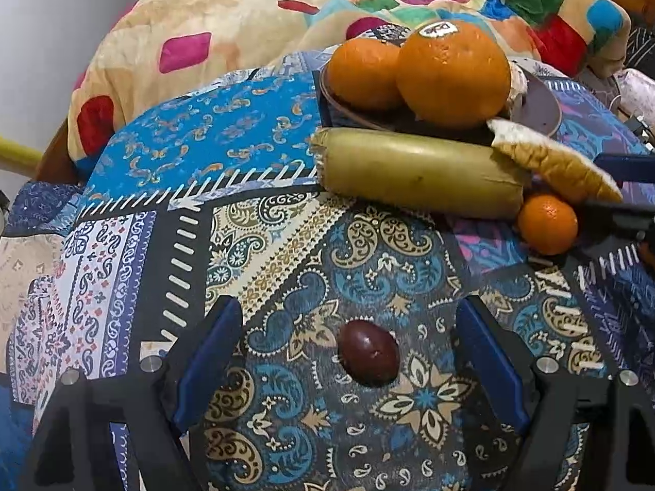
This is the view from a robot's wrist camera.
The real width of the long yellow-green fruit near (401, 170) is roughly 3.6 centimetres.
From the camera's viewpoint, the closer of the long yellow-green fruit near (401, 170) and the brown plate near (539, 109) is the long yellow-green fruit.
Along the camera's viewing axis, the patchwork cloth near (181, 37) is 42.9 centimetres out.
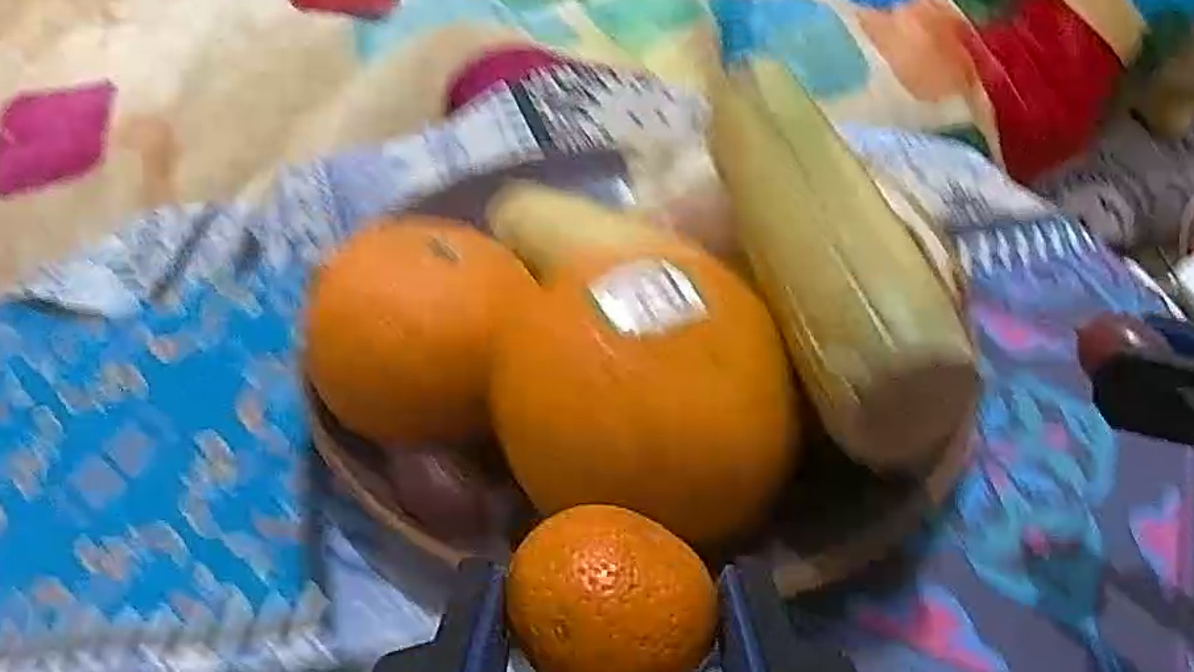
From the camera's viewpoint, the closer of the long yellow-green fruit near (875, 328) and the brown plate near (838, 518) is the long yellow-green fruit.
Along the camera's viewing axis, the patchwork cloth near (104, 65) is 43.9 centimetres out.
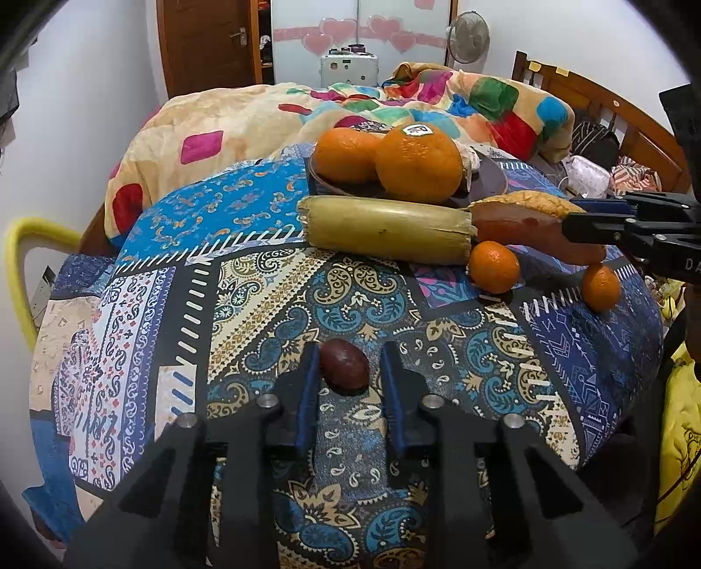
From the camera's viewpoint, the closer of the long yellow-green fruit near (361, 226) and the brown plate near (490, 180) is the long yellow-green fruit.
Along the camera's viewing axis, the patchwork cloth near (198, 135) is 43.3 centimetres out.
